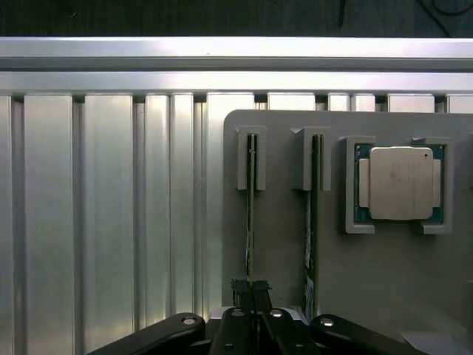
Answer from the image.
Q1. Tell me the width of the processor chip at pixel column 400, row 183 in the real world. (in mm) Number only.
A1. 51

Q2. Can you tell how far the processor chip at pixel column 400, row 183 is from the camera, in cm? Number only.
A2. 17.0

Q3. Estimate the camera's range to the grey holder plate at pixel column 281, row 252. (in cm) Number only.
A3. 18.2

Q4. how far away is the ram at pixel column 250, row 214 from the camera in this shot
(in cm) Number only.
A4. 16.1

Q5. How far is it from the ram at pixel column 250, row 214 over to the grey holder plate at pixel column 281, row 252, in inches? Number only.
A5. 1.5

